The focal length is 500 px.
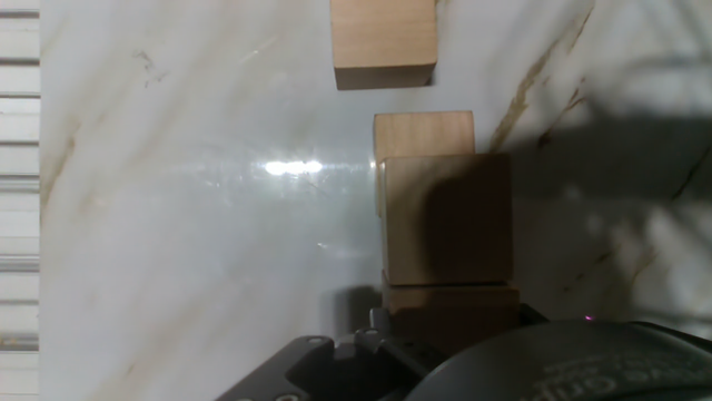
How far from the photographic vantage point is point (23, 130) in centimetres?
28.6

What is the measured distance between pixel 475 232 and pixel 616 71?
165mm

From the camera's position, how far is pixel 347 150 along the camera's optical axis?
0.951 feet

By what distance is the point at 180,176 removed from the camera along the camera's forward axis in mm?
288

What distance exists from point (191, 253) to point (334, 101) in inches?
4.69

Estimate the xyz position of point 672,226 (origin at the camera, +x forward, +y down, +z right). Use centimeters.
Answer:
(29.4, 1.4, 18.0)

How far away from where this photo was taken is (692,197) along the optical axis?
0.965 feet

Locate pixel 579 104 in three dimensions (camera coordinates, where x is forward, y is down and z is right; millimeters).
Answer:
(292, -57, 125)

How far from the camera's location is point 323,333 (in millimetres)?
290

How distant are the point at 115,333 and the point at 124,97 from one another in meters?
0.134

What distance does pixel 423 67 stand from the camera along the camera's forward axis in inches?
9.72

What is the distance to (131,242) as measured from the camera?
0.288 metres

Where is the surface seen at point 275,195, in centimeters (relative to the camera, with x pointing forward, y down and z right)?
(28.9, -0.4, -5.1)

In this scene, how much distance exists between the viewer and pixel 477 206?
0.197 metres

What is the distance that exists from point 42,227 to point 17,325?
58 millimetres

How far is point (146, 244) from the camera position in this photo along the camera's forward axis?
28.8cm

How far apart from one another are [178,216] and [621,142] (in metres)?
0.259

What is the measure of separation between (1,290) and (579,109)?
347mm
